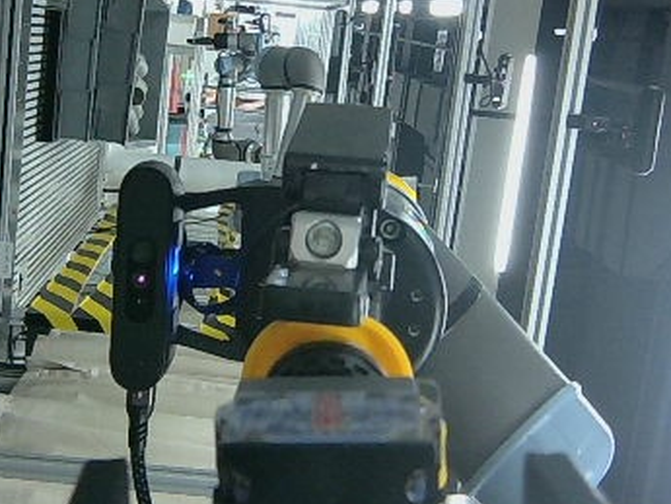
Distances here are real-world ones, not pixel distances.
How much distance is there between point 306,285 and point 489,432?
20.9 centimetres

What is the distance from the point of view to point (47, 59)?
6.335 ft

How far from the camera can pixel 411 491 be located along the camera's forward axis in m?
0.142

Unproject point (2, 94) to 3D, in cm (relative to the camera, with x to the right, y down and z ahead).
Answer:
(-66.8, -31.5, 174.6)

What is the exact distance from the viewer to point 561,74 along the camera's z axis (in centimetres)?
141.4

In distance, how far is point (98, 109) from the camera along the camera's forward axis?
204.8 cm

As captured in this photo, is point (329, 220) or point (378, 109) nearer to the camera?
point (329, 220)

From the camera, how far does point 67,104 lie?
79.61 inches

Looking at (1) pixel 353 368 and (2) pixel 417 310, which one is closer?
(1) pixel 353 368

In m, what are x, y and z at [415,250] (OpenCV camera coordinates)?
(0.027, -0.001, 0.312)

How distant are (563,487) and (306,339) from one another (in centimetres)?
13.0

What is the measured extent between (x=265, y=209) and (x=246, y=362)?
0.062m

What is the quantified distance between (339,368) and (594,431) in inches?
9.85

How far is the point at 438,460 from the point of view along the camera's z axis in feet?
0.604

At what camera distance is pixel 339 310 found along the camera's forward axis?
0.263 m

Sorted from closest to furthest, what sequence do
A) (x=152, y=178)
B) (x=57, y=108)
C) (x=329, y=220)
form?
(x=329, y=220) → (x=152, y=178) → (x=57, y=108)

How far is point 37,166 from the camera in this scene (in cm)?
202.9

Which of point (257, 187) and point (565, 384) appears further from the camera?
point (565, 384)

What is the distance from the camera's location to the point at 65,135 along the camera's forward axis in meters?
2.040

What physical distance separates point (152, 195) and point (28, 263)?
1.844 metres

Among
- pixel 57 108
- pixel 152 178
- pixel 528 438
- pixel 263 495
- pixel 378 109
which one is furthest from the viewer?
pixel 57 108

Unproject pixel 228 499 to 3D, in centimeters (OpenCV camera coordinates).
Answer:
(-2.1, 4.7, 17.7)

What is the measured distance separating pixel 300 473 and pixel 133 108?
2.052 m
